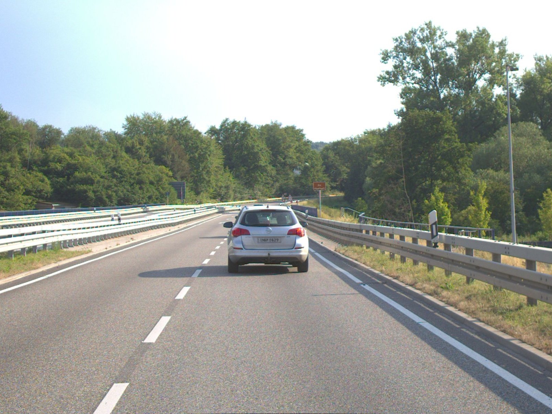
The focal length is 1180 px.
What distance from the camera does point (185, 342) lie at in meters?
13.9

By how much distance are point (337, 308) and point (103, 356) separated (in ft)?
23.1

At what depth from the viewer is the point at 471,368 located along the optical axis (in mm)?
11604

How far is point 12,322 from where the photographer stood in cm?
1657

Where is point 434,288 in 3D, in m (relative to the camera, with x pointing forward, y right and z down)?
(21.12, 2.83, 1.45)

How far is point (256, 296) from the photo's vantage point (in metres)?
21.7

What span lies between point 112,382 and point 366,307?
9189 mm

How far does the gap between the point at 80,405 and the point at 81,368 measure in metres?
2.17

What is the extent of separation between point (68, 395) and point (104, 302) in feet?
34.6

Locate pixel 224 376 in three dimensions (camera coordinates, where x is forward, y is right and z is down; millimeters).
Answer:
(10940, -480, 1554)

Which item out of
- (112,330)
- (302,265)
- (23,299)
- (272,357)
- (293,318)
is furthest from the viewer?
(302,265)

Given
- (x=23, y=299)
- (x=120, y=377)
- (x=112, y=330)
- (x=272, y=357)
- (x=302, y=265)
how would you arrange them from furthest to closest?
(x=302, y=265) → (x=23, y=299) → (x=112, y=330) → (x=272, y=357) → (x=120, y=377)

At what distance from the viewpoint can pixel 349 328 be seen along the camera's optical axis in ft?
51.4

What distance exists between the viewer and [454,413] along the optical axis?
29.6 feet

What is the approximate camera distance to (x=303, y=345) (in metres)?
13.6

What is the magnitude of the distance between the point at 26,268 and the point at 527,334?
19272 mm

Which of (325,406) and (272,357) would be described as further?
(272,357)

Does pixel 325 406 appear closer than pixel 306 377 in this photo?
Yes

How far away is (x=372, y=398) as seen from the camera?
31.9 feet

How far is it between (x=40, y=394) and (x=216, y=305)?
9860mm

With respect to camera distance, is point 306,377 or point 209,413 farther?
point 306,377

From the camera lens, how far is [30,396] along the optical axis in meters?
9.67

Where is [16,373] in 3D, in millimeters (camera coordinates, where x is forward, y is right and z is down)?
(11022, -2421, 1539)
